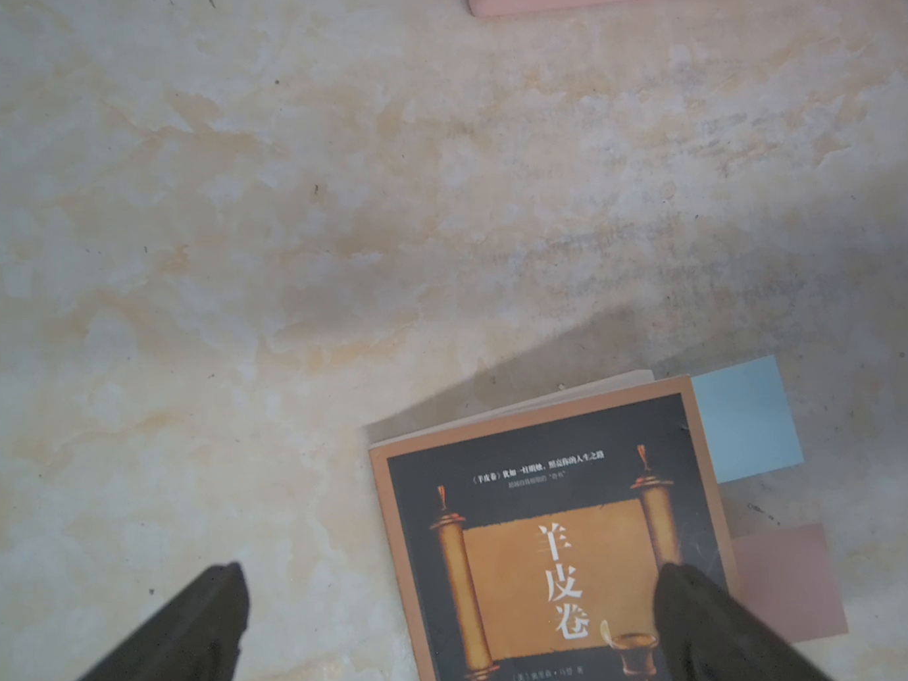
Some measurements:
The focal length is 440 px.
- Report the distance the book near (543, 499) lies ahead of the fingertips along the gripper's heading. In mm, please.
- 71 millimetres
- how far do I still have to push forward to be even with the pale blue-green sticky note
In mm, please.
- 108 millimetres
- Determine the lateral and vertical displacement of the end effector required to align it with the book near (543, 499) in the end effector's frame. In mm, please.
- right: 47 millimetres / down: 59 millimetres
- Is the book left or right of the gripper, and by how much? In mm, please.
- right: 47 millimetres
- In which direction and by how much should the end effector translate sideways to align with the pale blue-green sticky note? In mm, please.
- right: 161 millimetres
